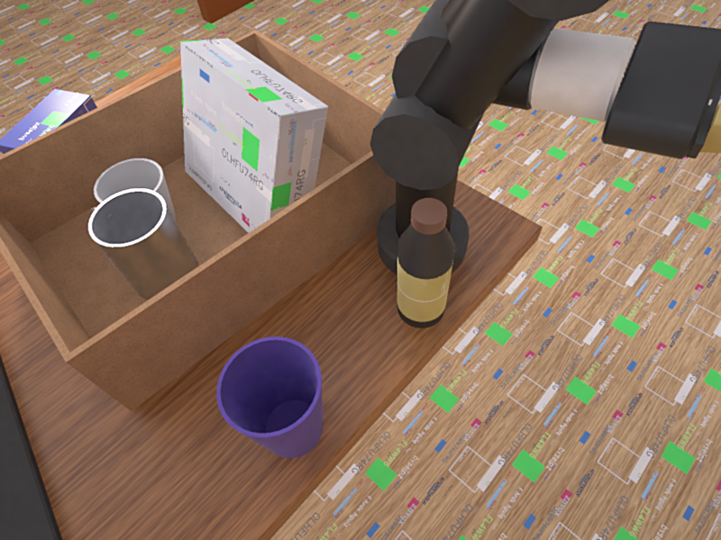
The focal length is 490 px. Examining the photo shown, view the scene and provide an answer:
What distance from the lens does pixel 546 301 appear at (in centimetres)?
127.5

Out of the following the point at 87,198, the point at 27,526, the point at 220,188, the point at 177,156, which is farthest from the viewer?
the point at 177,156

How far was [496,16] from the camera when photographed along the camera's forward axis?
31.7 cm

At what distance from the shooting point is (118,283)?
585 mm

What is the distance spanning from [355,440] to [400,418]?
26.29 inches

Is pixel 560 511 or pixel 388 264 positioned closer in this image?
pixel 388 264

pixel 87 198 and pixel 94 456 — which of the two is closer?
pixel 94 456

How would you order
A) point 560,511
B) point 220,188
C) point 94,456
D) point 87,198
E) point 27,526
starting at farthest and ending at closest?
point 560,511 > point 87,198 > point 220,188 > point 94,456 > point 27,526

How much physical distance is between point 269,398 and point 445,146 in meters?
0.282

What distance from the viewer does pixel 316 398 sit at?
1.234 feet

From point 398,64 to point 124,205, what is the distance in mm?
337

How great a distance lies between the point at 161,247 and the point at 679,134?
0.461 meters

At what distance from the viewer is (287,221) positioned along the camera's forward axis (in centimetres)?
48.5

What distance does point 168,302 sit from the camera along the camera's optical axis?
1.436ft

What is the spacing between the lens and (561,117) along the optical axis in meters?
1.682

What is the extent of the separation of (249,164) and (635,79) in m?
0.369

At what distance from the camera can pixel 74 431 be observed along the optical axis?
0.487m

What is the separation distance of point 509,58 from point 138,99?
0.475 metres

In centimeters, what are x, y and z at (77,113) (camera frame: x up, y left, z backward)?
(21.3, 38.6, -66.6)

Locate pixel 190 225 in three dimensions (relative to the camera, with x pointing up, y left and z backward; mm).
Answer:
(58, 219, -631)

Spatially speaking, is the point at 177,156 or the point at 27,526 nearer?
the point at 27,526

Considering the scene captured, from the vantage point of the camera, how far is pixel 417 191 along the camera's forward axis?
47.5 centimetres

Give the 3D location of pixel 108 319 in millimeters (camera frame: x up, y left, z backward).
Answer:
(-56, 287, -557)
